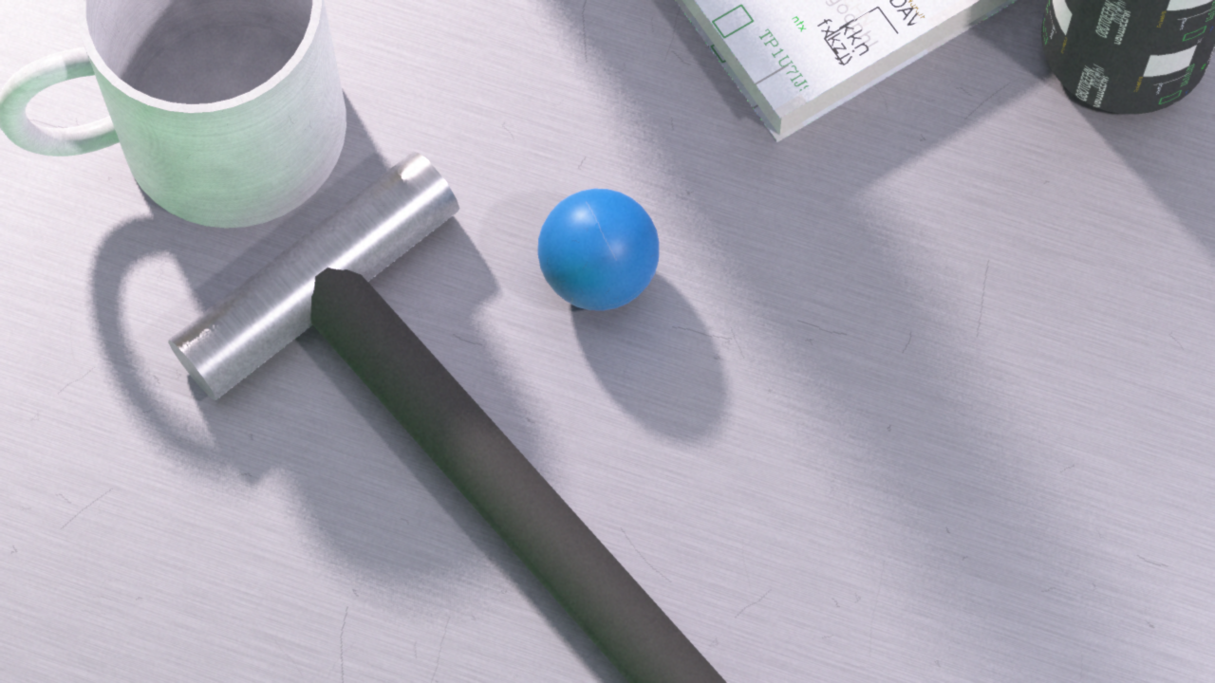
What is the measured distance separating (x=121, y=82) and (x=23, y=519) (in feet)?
0.53

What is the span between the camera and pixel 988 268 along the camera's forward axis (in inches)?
44.01

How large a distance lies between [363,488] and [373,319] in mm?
59

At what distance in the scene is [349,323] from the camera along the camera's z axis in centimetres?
108.6

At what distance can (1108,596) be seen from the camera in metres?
1.07

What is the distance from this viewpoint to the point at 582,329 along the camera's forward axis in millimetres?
1111

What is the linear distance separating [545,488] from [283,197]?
0.478 feet

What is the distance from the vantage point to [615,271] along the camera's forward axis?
107.9 cm

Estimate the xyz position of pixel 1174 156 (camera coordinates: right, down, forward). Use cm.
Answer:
(20.5, -6.7, 113.3)

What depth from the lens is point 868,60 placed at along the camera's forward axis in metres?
1.12

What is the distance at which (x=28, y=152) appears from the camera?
113.6 cm

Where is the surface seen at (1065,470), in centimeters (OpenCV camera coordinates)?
(15.9, 4.5, 109.1)

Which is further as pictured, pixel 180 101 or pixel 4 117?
pixel 180 101

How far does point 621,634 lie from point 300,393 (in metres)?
0.15

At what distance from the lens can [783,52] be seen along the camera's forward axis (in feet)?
3.69

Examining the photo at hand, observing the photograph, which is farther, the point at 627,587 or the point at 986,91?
the point at 986,91
